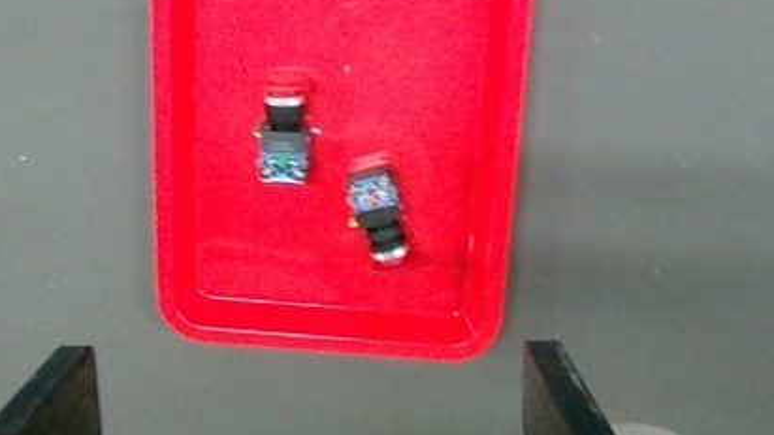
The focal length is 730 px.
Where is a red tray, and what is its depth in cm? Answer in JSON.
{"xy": [402, 8], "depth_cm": 53.2}
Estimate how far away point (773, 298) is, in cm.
56.1
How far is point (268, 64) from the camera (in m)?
0.549
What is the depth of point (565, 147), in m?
0.548
